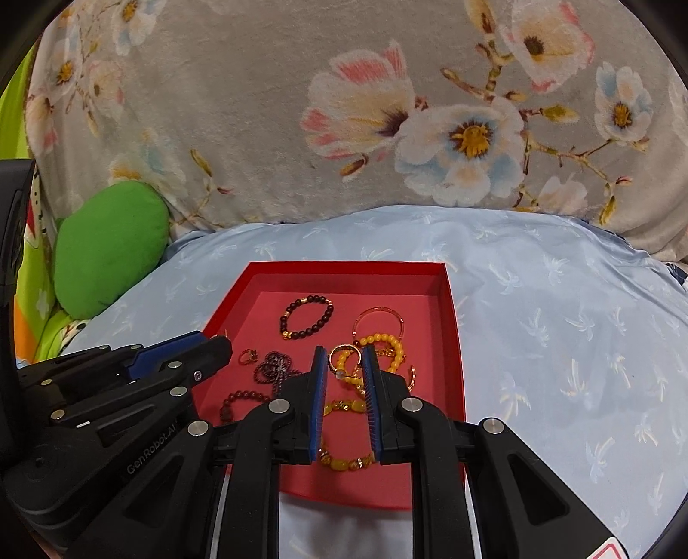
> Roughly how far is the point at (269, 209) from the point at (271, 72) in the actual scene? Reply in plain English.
They're about 0.269 m apart.
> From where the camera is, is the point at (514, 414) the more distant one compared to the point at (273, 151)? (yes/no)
no
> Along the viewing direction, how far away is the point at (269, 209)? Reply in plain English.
The point at (269, 209) sits about 0.496 m away.
